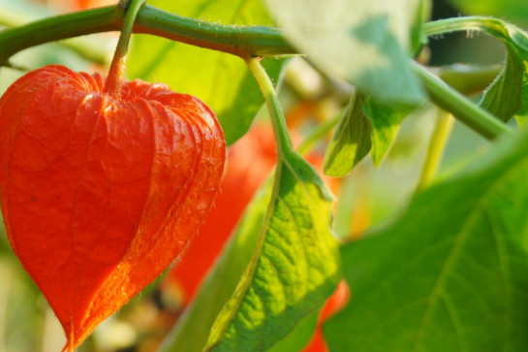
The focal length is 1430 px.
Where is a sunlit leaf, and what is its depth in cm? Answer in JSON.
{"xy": [282, 267], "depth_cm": 26.2}
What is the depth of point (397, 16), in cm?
23.1
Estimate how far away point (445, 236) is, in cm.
26.0
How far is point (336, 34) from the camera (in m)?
0.221
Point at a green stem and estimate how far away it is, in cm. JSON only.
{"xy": [35, 36], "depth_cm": 27.8}
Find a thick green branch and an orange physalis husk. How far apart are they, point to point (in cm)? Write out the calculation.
Thick green branch: at (460, 106), depth ~ 25.3 cm
Orange physalis husk: at (100, 186), depth ~ 25.0 cm
Difference in the image plane ~ 6.6 cm
Depth difference = 25.3 - 25.0 = 0.3 cm
Distance = sqrt(difference in the image plane**2 + depth difference**2) = sqrt(6.6**2 + 0.3**2) = 6.6 cm
